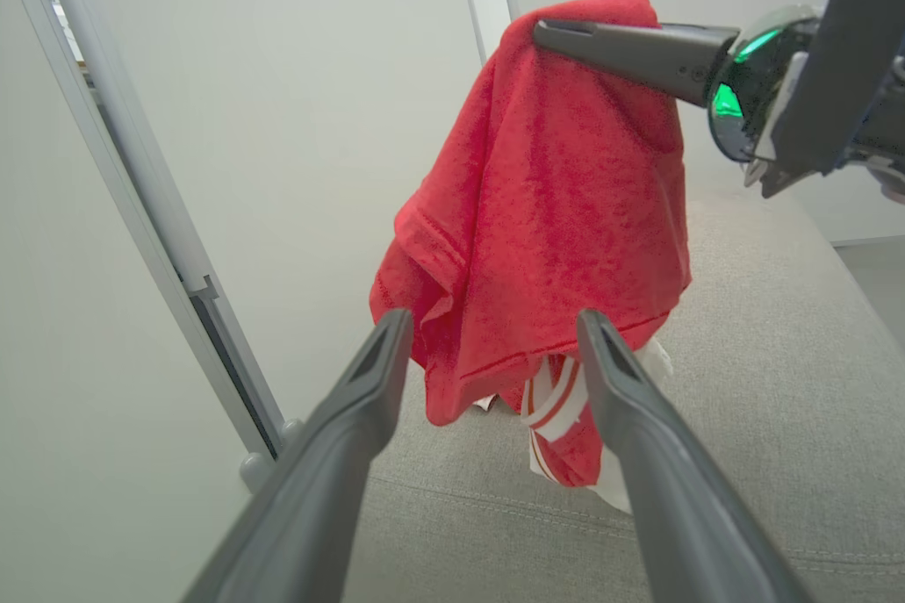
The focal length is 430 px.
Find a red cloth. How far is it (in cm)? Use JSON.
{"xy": [540, 224], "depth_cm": 18.5}
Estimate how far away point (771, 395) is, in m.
0.327
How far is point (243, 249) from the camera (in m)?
0.621
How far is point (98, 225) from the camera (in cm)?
46.5
